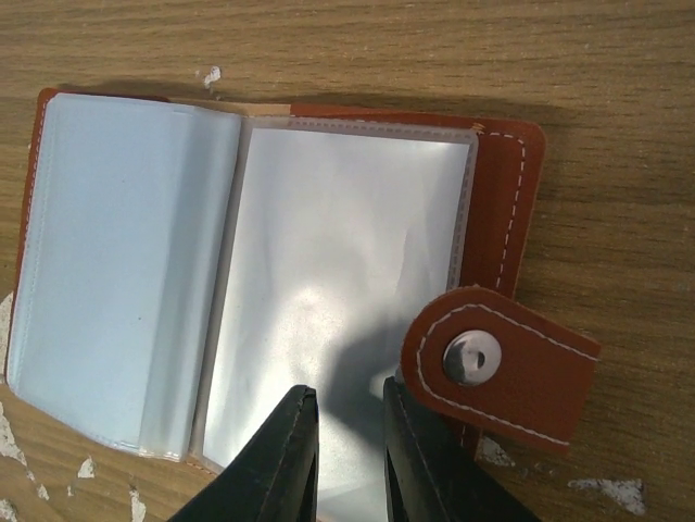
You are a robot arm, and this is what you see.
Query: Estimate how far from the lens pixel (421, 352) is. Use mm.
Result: about 65 millimeters
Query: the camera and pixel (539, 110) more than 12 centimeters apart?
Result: no
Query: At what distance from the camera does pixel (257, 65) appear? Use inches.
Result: about 5 inches
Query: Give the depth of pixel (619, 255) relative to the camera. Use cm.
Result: about 8 centimeters
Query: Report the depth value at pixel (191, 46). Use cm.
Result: about 12 centimeters
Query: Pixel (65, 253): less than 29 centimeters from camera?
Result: yes
